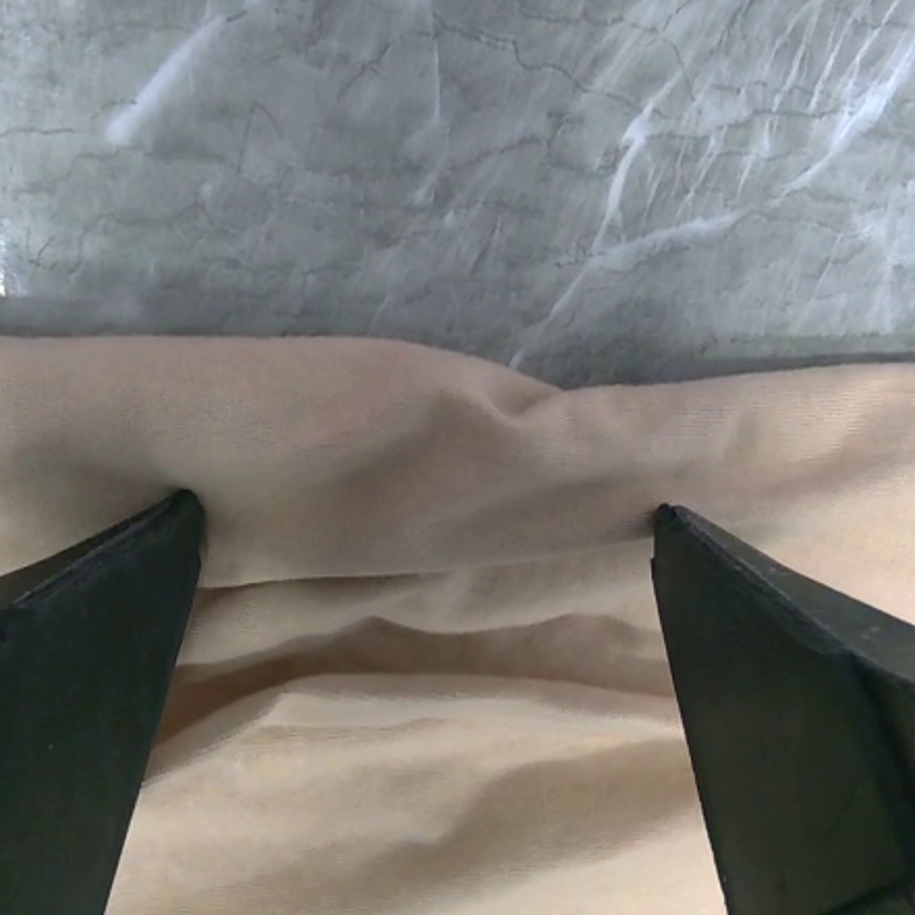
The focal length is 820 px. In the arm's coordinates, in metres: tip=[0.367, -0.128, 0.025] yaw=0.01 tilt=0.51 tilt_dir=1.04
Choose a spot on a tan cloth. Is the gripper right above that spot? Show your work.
Tan cloth: pixel (424, 723)
Where the gripper would land: (417, 506)
Gap right in the picture ≈ 0.002 m
Gap up in the picture ≈ -0.063 m
Picture right, in the arm's axes = (cos(yaw), sin(yaw)) = (cos(0.01), sin(0.01)) = (1.000, 0.010)
Picture up, in the arm's axes = (-sin(yaw), cos(yaw)) = (-0.010, 1.000)
Move = gap right · picture right + gap up · picture up = 0.002 · (1.000, 0.010) + (-0.063) · (-0.010, 1.000) = (0.003, -0.063) m
Target = tip + move = (0.367, -0.128) + (0.003, -0.063) = (0.370, -0.191) m
Distance to move = √(0.003² + (-0.063)²) = 0.063 m
Lined up (within 0.02 m)? 0.063 ≥ 0.02, so no
